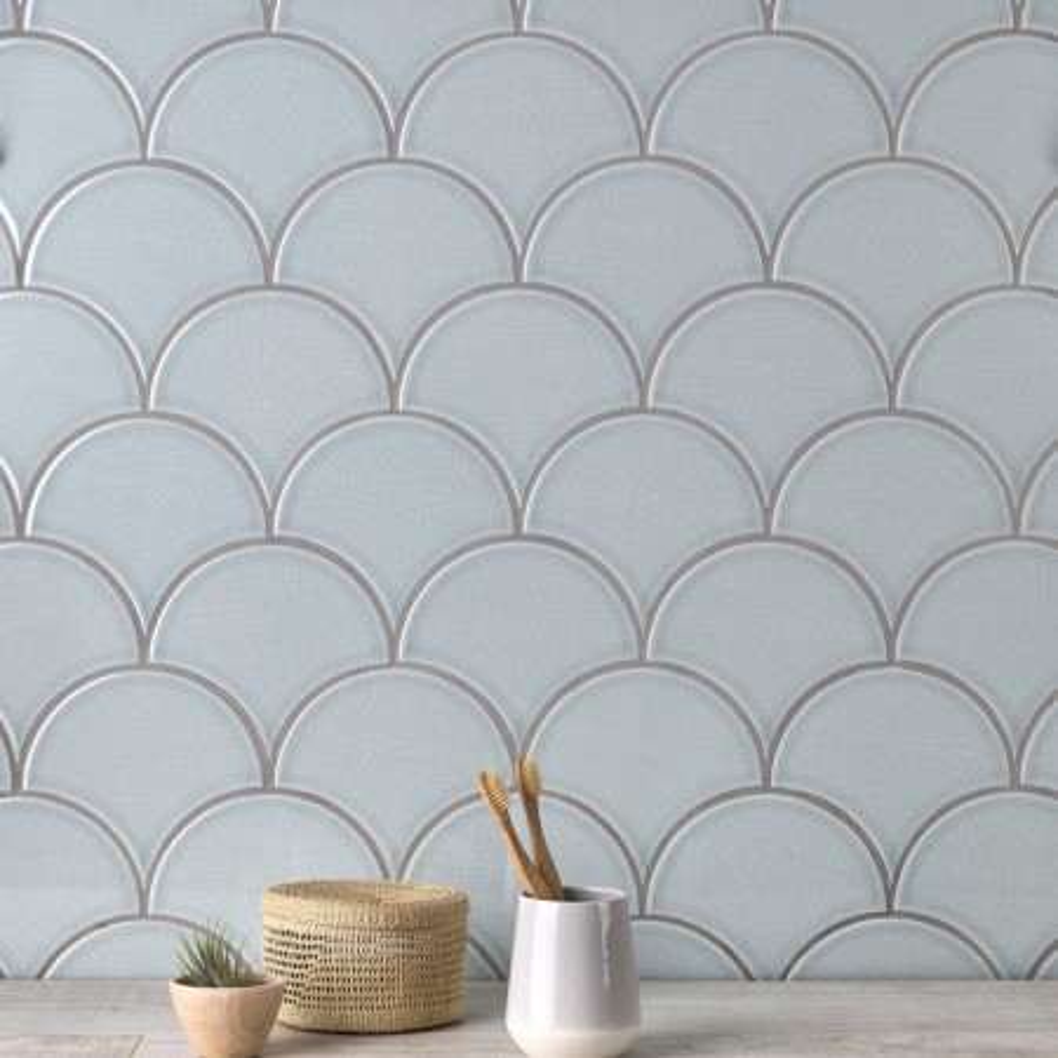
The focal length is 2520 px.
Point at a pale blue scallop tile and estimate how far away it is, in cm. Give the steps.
Pixel: (769, 118)
Edges: (657, 116), (885, 121)
Size in pixels = √((885 - 657)² + (121 - 116)²) = 228 px
True size ≈ 15.3 cm
Distance from the camera = focal length × true size / size in pixels = 2520 × 15.3 / 228 = 169.1 cm
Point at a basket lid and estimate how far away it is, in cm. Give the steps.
Pixel: (365, 904)
Edges: (262, 901), (466, 906)
Size in pixels = √((466 - 262)² + (906 - 901)²) = 204 px
True size ≈ 12.9 cm
Distance from the camera = focal length × true size / size in pixels = 2520 × 12.9 / 204 = 159.4 cm
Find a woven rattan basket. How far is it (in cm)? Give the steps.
Pixel: (367, 953)
Edges: (264, 943), (464, 965)
Size in pixels = √((464 - 264)² + (965 - 943)²) = 201 px
True size ≈ 12.5 cm
Distance from the camera = focal length × true size / size in pixels = 2520 × 12.5 / 201 = 156.7 cm
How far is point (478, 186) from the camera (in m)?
1.686
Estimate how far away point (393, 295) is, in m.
1.685
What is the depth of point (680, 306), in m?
1.691
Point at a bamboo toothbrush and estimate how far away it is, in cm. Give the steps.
Pixel: (534, 821)
Edges: (523, 758), (556, 899)
Size in pixels = √((556 - 523)² + (899 - 758)²) = 145 px
True size ≈ 9.1 cm
Distance from the camera = focal length × true size / size in pixels = 2520 × 9.1 / 145 = 158.2 cm
